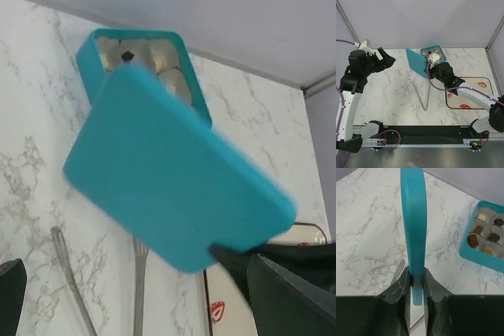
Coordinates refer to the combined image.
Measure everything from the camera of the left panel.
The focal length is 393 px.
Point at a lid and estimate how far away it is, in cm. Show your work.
Location: (173, 173)
Edge pixels: (91, 112), (254, 246)
Span in the image = sqrt((254 - 91)**2 + (246 - 112)**2) = 211 px
Actual span ~ 18.5 cm
Distance = focal length * actual span / span in the image = 393 * 18.5 / 211 = 34.5 cm
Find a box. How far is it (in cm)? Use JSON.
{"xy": [88, 53], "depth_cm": 57.5}
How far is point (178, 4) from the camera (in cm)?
65.7
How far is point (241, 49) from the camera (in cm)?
79.7
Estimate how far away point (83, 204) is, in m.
0.561
